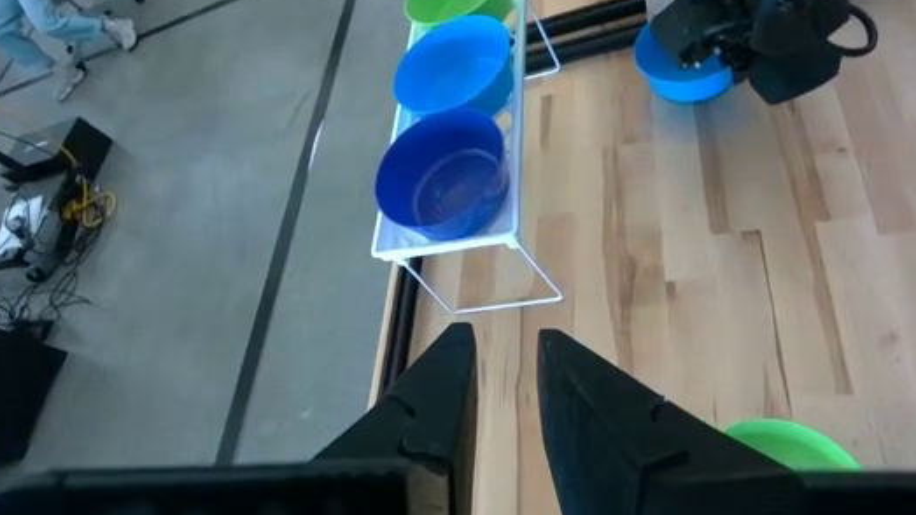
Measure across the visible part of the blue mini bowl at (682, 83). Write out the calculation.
Actual size ≈ 10.5 cm
Opposite edges: (634, 53), (723, 91)
Size in the image = sqrt((723 - 634)^2 + (91 - 53)^2) = 97 px
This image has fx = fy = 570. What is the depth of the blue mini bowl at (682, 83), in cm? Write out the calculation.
Depth = focal length * actual size / size in the image = 570 * 10.5 / 97 = 61.7 cm
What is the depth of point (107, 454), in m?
1.976
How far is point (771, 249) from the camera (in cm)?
51.0
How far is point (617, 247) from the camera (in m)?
0.578
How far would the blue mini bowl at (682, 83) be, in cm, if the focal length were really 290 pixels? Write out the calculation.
Depth = focal length * actual size / size in the image = 290 * 10.5 / 97 = 31.4 cm
